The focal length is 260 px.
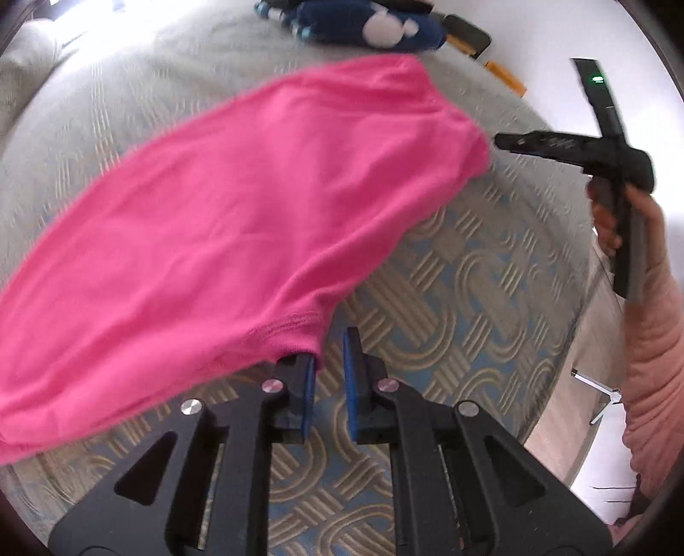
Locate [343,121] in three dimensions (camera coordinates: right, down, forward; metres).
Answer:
(0.009, -0.122, 0.187)

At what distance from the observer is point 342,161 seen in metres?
0.169

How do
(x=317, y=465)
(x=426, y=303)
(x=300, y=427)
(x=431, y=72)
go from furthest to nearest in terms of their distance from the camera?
1. (x=431, y=72)
2. (x=426, y=303)
3. (x=317, y=465)
4. (x=300, y=427)

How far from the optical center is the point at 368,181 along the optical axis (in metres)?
0.165

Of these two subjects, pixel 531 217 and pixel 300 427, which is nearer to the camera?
pixel 300 427

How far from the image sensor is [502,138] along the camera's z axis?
0.658 feet

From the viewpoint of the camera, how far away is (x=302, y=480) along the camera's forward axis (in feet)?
0.372

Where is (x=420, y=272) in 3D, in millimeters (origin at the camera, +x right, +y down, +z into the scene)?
(60, 0, 174)

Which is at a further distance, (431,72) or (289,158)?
(431,72)

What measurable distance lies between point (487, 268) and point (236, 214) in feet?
0.626

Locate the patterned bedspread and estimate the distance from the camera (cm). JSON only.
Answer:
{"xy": [449, 299], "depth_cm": 17.0}

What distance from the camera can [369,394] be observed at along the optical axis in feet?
0.251

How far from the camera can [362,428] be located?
6.8 centimetres

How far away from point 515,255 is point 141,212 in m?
0.313

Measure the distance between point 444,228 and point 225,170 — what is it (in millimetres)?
171

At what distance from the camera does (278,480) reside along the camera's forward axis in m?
0.111

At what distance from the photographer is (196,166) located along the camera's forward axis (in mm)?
168

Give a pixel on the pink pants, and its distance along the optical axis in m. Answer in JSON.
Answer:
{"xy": [240, 223], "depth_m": 0.151}

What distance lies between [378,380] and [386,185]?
130mm
